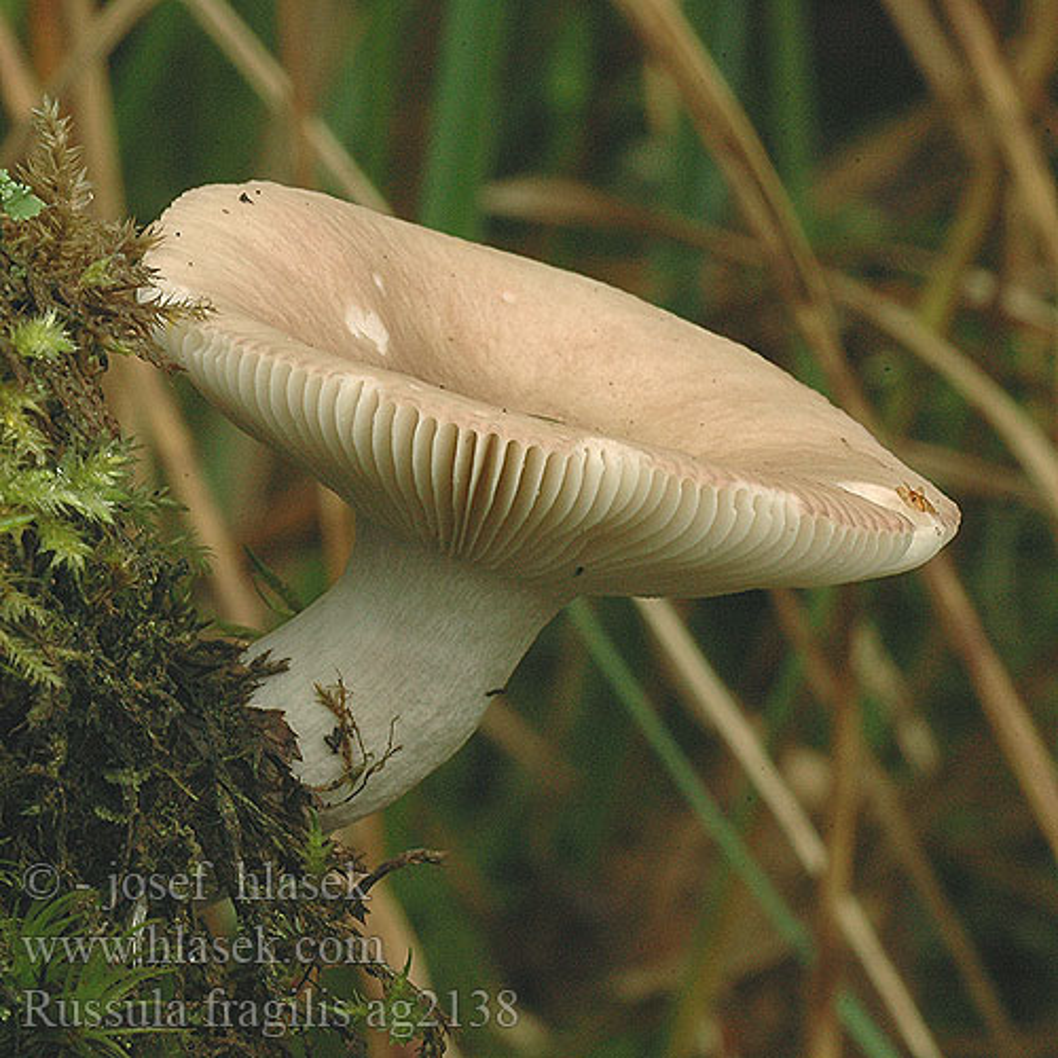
- Of the spot at pixel [485, 316] and the spot at pixel [149, 248], which one is farther from the camera?
- the spot at pixel [485, 316]
- Based on this photo, what's the distance between the mushroom stem seen at [394, 667] and the spot at pixel [149, 248] in cm?
- 2.9 centimetres
- Guess how far the mushroom stem seen at [394, 667] is from the lens. Report lengths in cm.
- 12.5 centimetres
- From the camera, how far is the spot at pixel [745, 451] in cm?
- 13.4 centimetres
- I'm wondering how far the spot at pixel [745, 451] is from the spot at pixel [485, 316]. Report lengths in cm.
- 2.2 centimetres
- So how far away from us is the spot at pixel [739, 494] in this picture in cm?
- 11.3 centimetres
